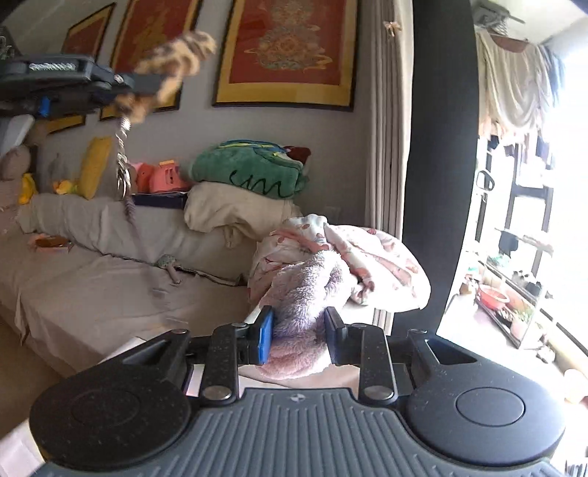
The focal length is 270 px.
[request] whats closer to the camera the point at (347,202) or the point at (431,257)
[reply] point at (431,257)
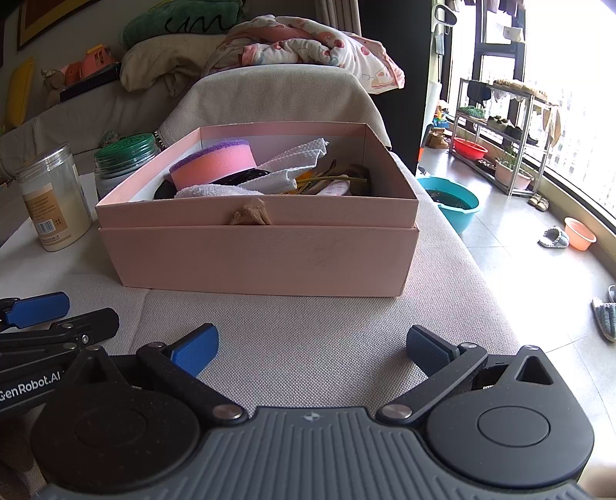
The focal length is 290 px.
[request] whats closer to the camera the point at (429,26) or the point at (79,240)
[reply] point at (79,240)
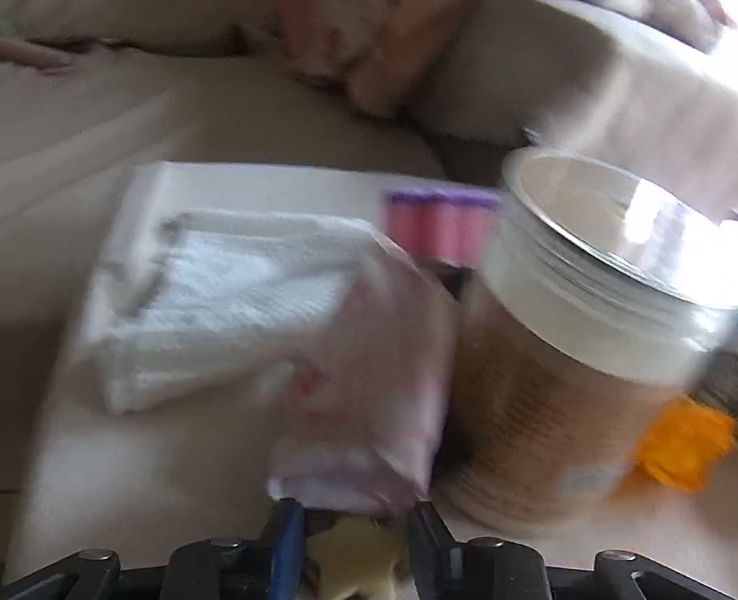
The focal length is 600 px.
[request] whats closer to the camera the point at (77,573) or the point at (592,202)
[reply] point at (77,573)
